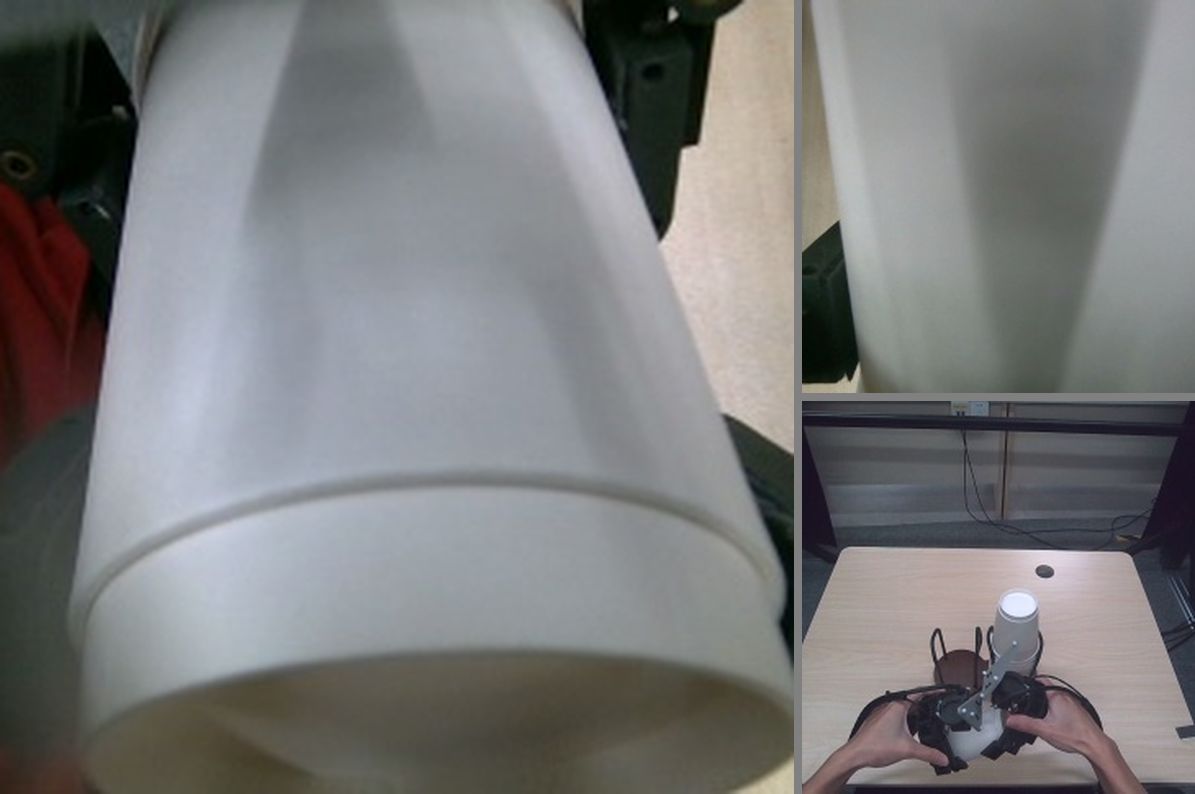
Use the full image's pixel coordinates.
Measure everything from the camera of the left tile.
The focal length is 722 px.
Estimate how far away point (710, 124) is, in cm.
18.0
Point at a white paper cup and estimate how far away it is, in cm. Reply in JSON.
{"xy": [401, 382], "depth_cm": 5.3}
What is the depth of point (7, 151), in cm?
10.4
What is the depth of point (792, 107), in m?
0.175
